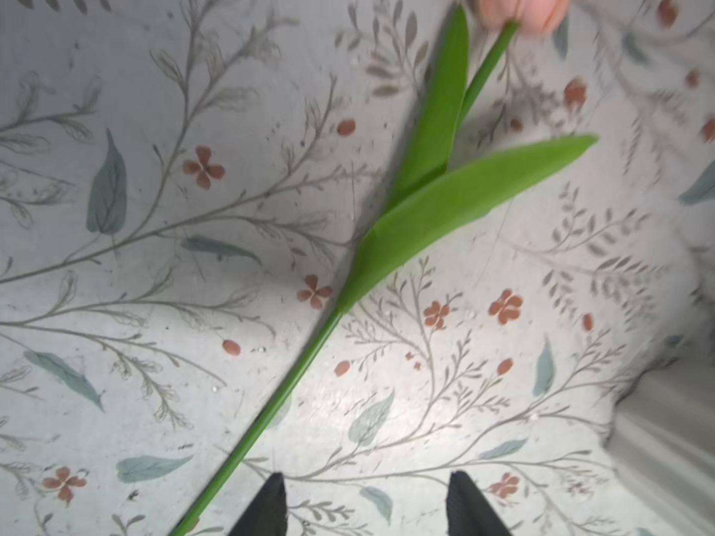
The horizontal direction the green stem at <314, 346> must move in the image to reach the tall peach-pink rose at <540, 23> is right.
Vertical direction in the photo, the tall peach-pink rose at <540, 23> to the green stem at <314, 346>: down.
